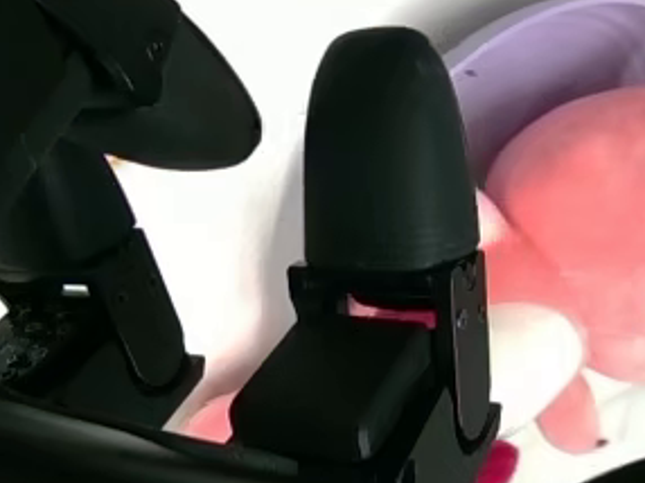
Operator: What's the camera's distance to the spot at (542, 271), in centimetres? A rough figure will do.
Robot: 31 centimetres
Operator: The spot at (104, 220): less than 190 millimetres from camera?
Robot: Yes
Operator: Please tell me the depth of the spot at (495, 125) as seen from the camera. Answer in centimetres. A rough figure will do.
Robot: 35 centimetres
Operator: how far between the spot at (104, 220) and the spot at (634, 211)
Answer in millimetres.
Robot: 226 millimetres
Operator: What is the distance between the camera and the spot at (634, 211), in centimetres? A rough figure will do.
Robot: 30 centimetres
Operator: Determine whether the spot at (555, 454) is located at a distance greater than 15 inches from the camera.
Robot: Yes
